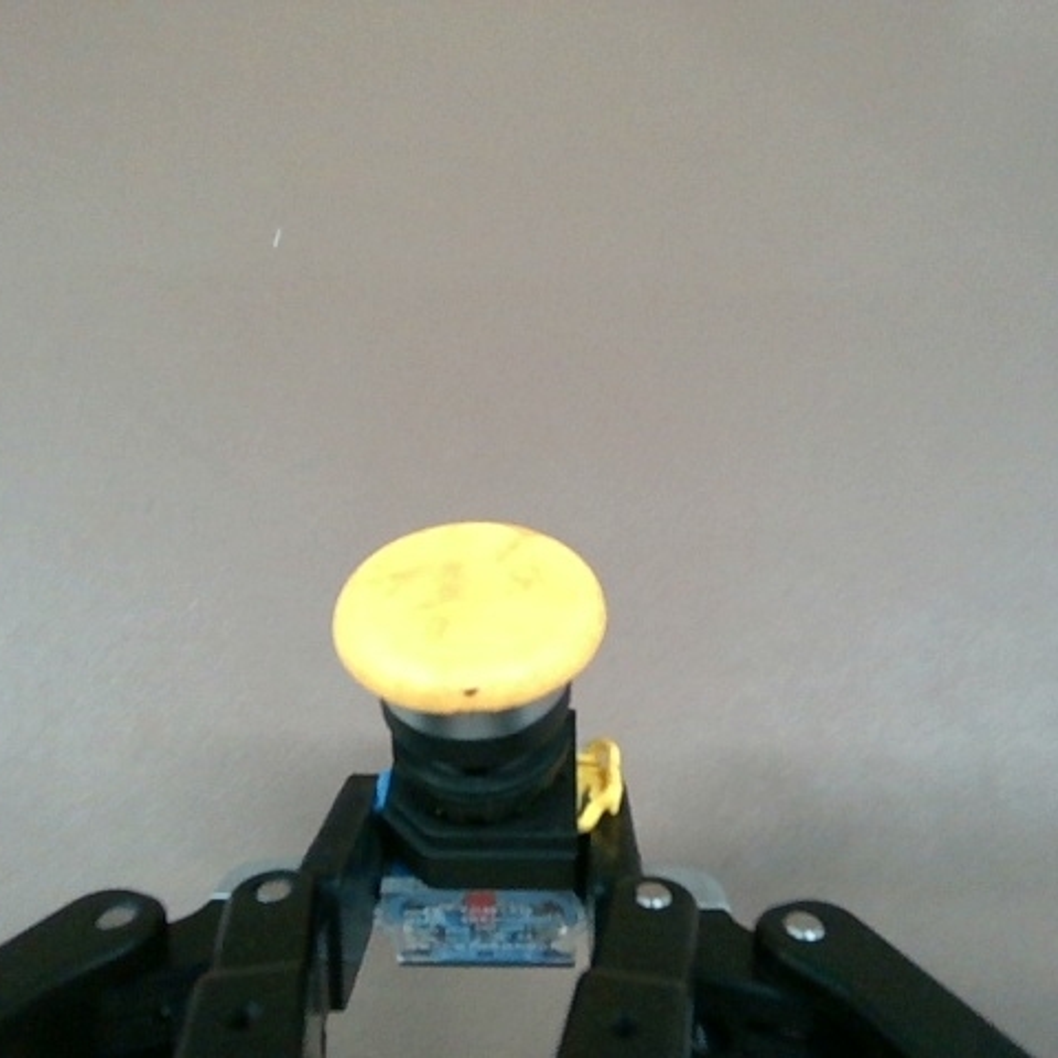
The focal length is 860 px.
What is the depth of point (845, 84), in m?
0.319
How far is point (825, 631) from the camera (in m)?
0.246
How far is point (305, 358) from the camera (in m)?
0.287
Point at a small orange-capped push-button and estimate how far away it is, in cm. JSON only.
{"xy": [470, 616], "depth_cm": 11.8}
